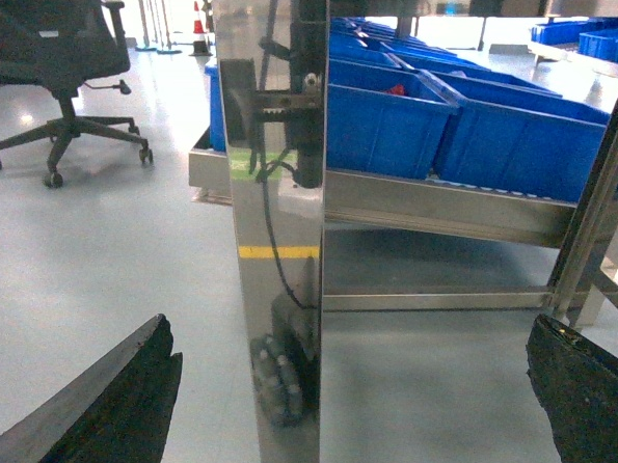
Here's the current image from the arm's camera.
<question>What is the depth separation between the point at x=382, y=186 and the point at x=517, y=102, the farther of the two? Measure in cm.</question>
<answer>29.0 cm</answer>
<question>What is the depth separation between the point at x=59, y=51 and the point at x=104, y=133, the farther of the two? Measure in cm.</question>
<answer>34.6 cm</answer>
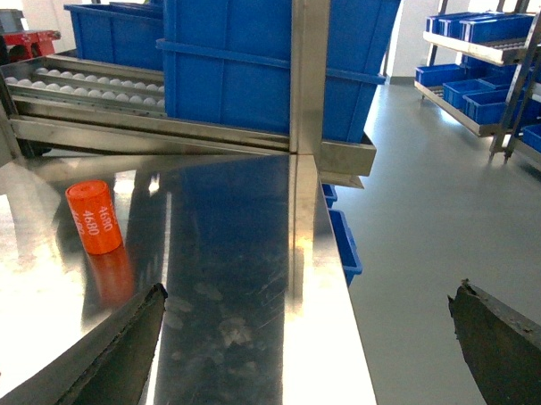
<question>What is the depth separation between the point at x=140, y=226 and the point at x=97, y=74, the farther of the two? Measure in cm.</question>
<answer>63.4 cm</answer>
